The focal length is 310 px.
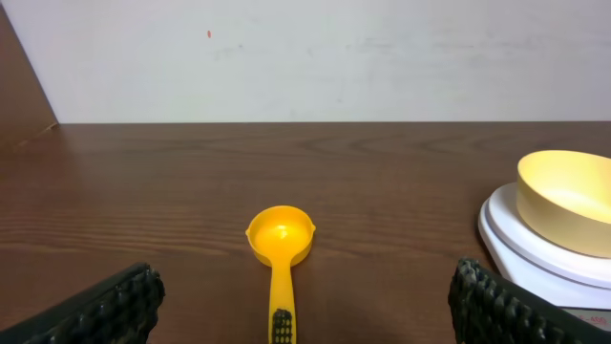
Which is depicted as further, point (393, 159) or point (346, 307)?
point (393, 159)

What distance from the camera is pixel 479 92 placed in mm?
573

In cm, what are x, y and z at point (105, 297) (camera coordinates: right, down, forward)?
(-4.6, 2.9, 7.0)

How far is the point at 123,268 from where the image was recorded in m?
0.29

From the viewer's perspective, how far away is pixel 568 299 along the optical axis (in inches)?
9.30

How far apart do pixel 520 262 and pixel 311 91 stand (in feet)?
1.40

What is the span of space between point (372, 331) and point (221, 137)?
40.2 cm

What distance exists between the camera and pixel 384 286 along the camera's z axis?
0.27m

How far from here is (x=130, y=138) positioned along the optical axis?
54.0 centimetres

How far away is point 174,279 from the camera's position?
282 mm

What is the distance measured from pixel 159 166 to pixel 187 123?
159 mm

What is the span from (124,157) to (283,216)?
305mm

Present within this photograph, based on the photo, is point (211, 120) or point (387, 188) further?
point (211, 120)

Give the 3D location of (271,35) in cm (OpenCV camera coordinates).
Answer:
(-6.3, -23.5, 53.4)

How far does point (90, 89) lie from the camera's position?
59.6 cm

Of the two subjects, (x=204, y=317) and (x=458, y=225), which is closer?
(x=204, y=317)

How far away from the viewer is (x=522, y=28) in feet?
1.70
